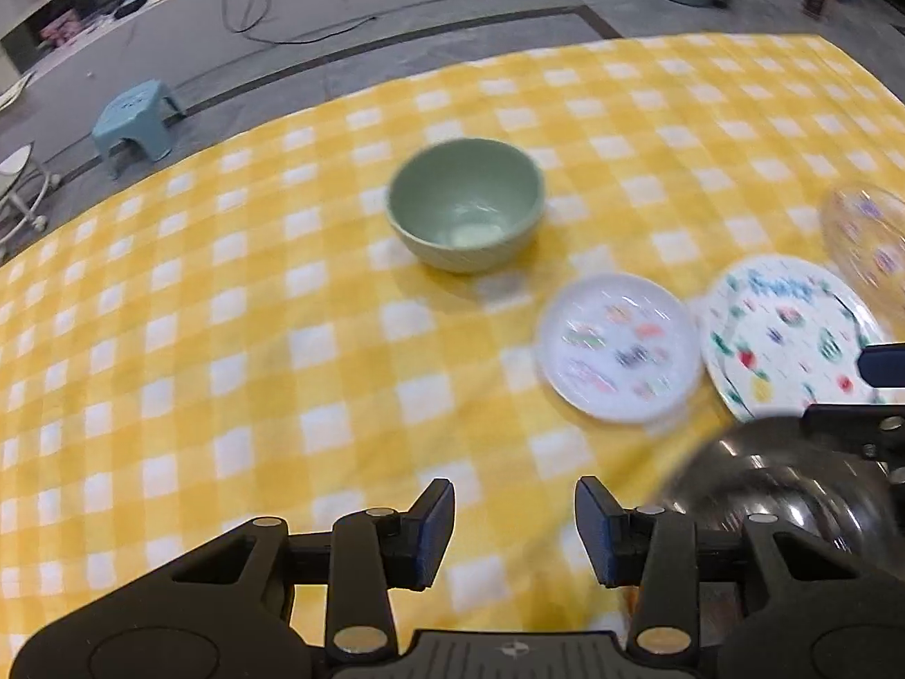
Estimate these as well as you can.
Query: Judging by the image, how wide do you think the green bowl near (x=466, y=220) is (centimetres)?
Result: 9.8 cm
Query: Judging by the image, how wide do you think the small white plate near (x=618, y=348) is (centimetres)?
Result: 10.1 cm
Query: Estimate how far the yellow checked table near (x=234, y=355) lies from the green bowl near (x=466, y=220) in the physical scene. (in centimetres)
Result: 18.7 cm
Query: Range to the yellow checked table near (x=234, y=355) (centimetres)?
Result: 32.0 cm
